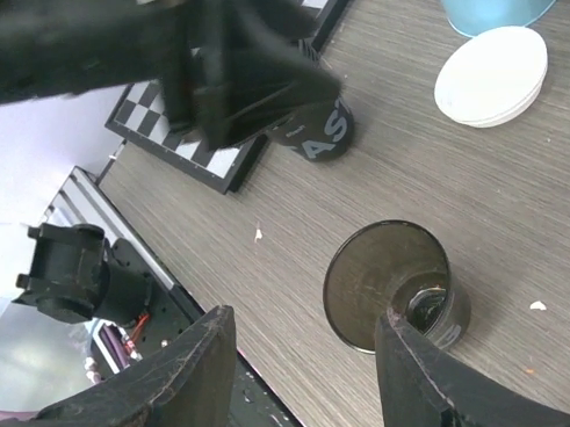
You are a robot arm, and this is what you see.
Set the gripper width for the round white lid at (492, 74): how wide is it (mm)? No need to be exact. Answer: 89 millimeters
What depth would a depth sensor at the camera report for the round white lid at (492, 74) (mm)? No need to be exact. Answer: 412 millimeters
